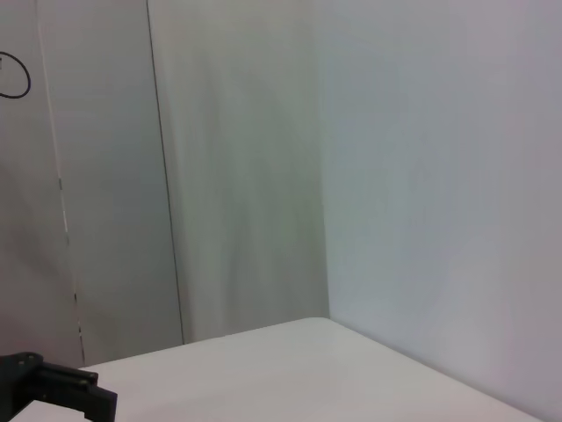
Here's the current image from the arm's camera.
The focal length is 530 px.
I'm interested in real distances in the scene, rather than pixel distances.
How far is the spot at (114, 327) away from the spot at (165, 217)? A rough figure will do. Around 40 centimetres.
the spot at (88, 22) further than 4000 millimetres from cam No
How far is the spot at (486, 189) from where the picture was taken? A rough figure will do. Maybe 53 centimetres.
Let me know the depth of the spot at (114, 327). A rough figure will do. It's roughly 175 centimetres from the lens.
